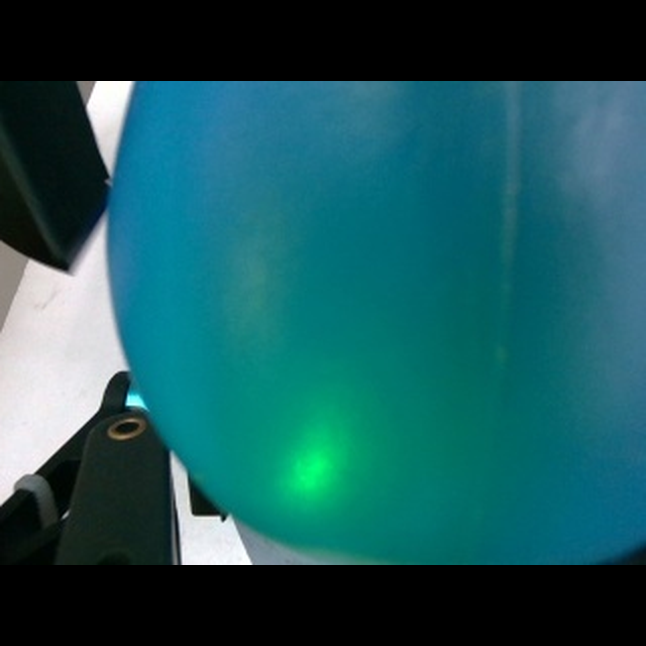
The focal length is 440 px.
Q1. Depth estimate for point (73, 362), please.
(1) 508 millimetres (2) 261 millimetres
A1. 2

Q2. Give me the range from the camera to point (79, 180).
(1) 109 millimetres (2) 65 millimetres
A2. 2

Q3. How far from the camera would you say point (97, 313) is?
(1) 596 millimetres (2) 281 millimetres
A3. 2

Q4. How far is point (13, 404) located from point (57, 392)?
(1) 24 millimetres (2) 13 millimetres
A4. 1

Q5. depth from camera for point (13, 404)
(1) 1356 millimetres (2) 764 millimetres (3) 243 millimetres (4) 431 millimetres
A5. 3

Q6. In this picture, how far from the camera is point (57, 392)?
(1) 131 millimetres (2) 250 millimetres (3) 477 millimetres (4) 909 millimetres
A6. 2

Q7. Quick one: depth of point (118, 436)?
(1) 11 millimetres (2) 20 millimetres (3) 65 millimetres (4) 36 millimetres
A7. 3

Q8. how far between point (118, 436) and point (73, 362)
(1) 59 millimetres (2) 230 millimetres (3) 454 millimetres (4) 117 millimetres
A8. 2

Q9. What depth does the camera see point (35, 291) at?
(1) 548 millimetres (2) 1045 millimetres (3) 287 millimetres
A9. 3

